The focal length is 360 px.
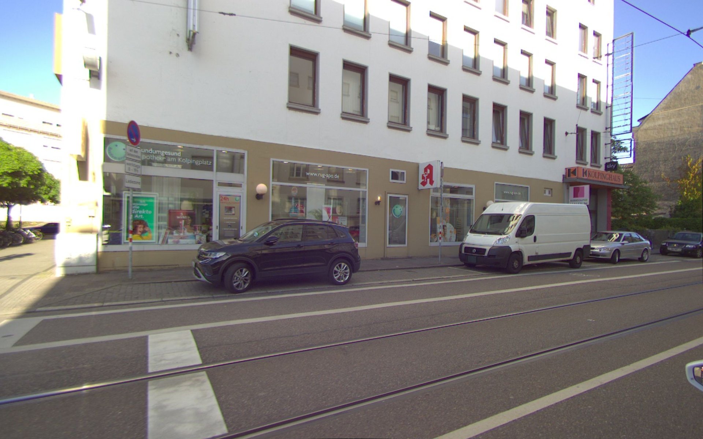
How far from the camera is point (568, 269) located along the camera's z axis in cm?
1242

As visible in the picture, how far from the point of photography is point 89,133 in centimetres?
957

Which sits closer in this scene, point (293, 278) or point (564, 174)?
point (293, 278)

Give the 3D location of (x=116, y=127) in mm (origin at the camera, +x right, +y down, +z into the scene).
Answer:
(-6493, -2502, 9861)

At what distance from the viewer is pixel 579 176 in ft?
67.2

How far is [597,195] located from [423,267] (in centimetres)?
1818

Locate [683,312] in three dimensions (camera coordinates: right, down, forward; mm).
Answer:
(5811, 1542, 6362)

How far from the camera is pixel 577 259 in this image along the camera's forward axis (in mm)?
14484

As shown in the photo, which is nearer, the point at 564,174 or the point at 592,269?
the point at 592,269

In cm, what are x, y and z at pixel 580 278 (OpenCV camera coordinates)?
(636, 153, 1012)

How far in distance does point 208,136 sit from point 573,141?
20.8m

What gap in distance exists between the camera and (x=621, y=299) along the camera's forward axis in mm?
7445

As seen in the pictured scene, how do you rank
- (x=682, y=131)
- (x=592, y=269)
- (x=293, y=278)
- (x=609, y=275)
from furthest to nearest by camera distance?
(x=682, y=131)
(x=592, y=269)
(x=609, y=275)
(x=293, y=278)

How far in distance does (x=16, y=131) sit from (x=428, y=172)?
174 feet

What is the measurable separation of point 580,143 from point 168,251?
2332 cm

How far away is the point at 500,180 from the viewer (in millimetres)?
18240

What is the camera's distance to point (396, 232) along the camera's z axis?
1749cm

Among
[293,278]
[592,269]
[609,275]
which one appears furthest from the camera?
[592,269]

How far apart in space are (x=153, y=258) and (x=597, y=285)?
39.5ft

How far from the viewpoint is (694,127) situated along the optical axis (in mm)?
49965

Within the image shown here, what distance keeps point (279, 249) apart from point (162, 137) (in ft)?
17.3

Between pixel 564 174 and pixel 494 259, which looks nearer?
pixel 494 259

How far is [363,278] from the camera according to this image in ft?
31.9
